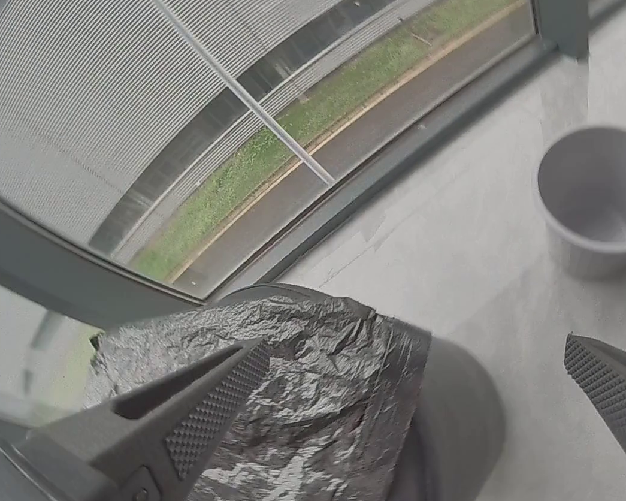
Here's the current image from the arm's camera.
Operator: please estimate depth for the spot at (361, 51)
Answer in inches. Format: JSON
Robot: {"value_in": 24.2}
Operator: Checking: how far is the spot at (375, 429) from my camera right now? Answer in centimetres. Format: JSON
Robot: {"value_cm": 17.6}
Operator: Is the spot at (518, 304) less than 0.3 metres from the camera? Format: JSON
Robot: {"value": false}
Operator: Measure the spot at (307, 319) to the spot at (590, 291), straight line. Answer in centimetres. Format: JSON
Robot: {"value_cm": 56.2}
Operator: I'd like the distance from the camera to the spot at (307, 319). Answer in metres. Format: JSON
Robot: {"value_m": 0.213}
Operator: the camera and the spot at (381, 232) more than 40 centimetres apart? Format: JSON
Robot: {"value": true}
